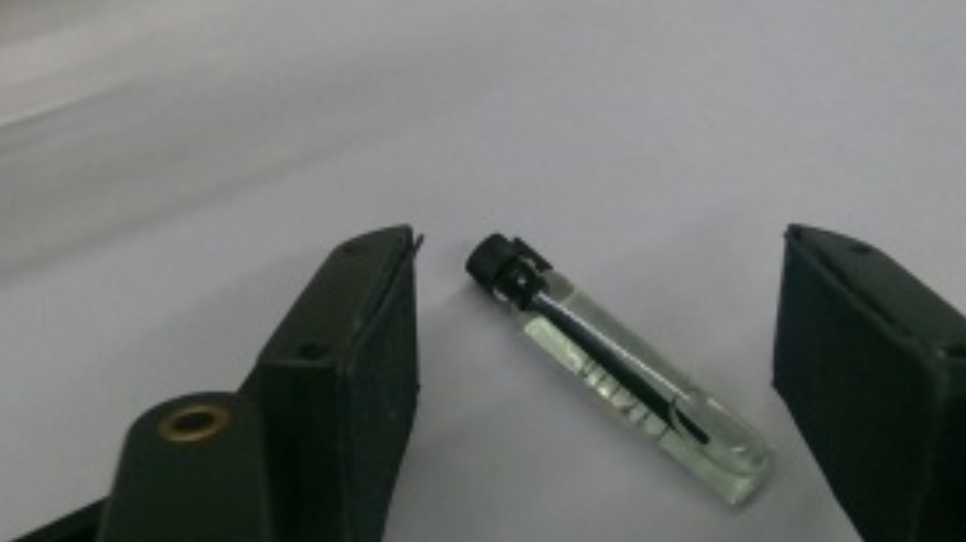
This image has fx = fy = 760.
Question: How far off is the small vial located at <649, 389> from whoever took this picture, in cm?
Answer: 11.0 cm

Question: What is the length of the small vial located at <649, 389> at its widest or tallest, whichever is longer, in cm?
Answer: 5.3 cm

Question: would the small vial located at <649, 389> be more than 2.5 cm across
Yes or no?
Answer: no

